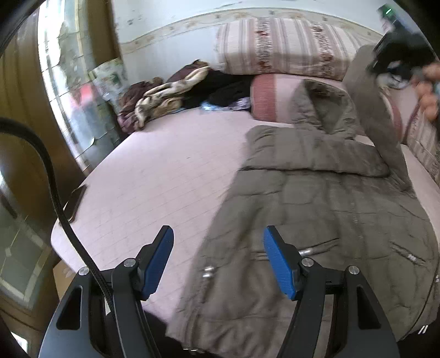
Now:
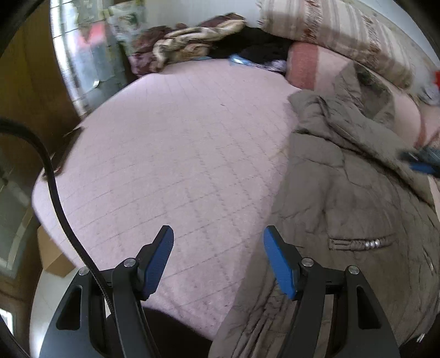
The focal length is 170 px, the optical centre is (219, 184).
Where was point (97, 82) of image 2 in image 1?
[92, 139]
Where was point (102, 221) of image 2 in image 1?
[106, 252]
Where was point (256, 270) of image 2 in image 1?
[192, 274]
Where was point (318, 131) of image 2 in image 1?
[261, 164]
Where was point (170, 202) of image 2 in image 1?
[147, 237]
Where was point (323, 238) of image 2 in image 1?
[244, 252]
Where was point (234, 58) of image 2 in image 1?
[203, 106]
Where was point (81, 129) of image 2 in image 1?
[86, 186]
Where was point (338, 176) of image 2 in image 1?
[270, 201]
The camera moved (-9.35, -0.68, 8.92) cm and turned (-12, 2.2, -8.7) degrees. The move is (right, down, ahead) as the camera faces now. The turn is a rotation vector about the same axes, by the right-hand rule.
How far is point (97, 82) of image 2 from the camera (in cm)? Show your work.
In image 1: (92, 139)
Lens distortion: too large to triangulate
Estimated depth: about 58.3 cm
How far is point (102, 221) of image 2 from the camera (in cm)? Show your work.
In image 1: (106, 252)
Lens distortion: too large to triangulate
Estimated depth: about 18.4 cm
